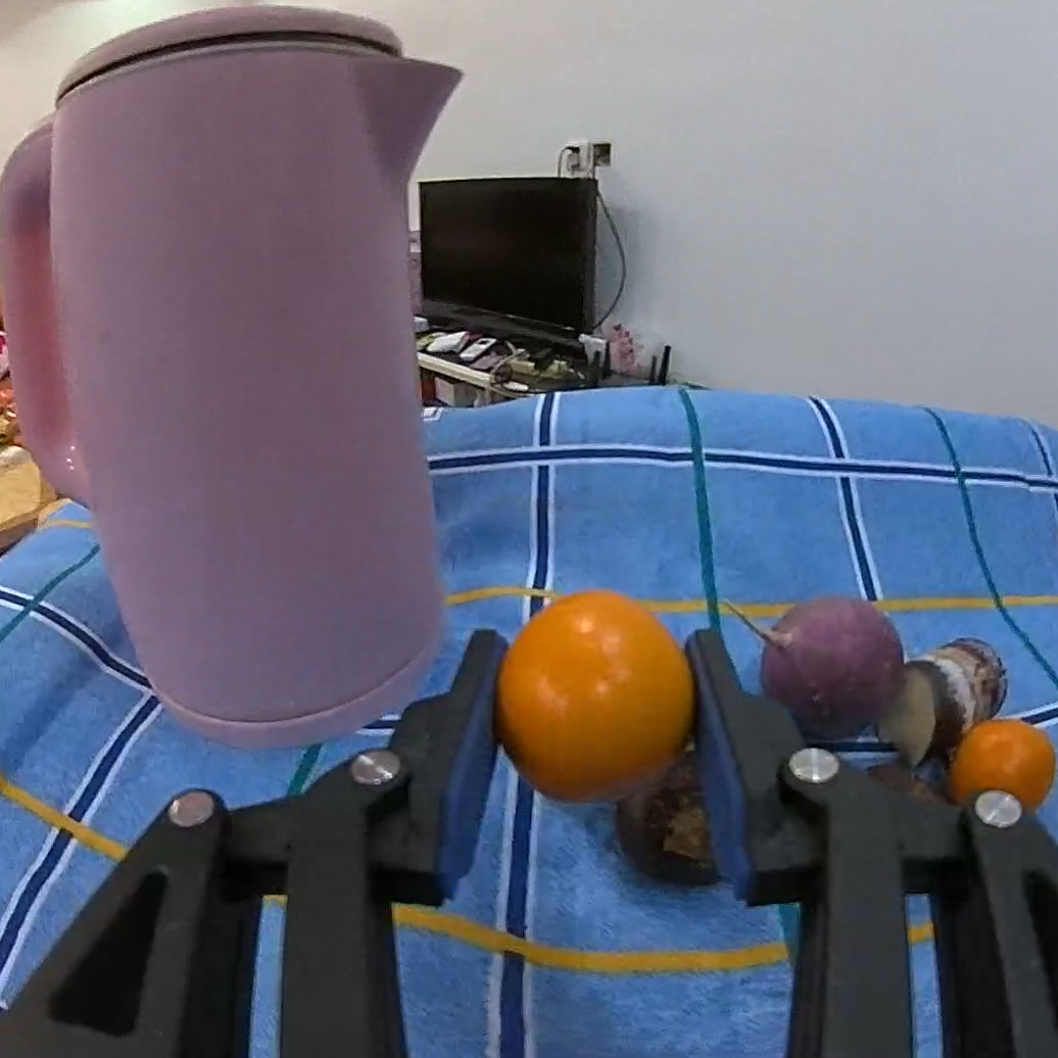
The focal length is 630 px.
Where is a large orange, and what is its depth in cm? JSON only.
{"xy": [592, 703], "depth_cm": 9.4}
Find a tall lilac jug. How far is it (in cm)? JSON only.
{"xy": [206, 219], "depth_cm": 12.2}
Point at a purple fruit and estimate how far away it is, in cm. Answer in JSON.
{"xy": [830, 661], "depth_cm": 18.7}
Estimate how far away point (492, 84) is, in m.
1.773
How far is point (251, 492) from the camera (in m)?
0.157
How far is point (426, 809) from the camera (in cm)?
7.2
